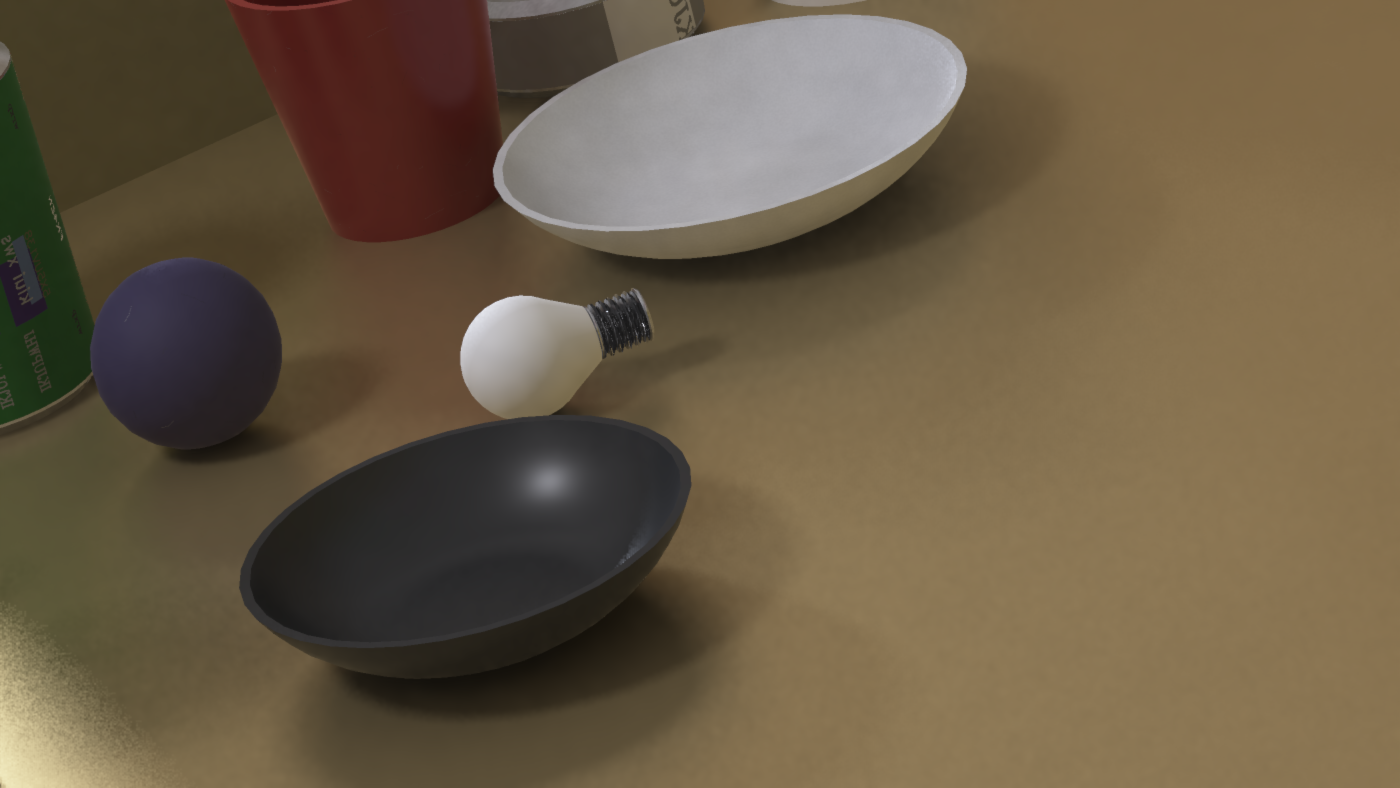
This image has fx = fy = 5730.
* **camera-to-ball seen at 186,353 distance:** 5.5 ft
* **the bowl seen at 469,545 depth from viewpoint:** 5.2 ft
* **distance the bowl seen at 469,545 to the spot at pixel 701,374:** 0.4 ft
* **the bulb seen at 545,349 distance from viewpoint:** 5.4 ft
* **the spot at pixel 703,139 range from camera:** 5.9 ft
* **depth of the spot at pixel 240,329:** 5.5 ft
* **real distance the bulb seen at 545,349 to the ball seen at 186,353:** 0.4 ft
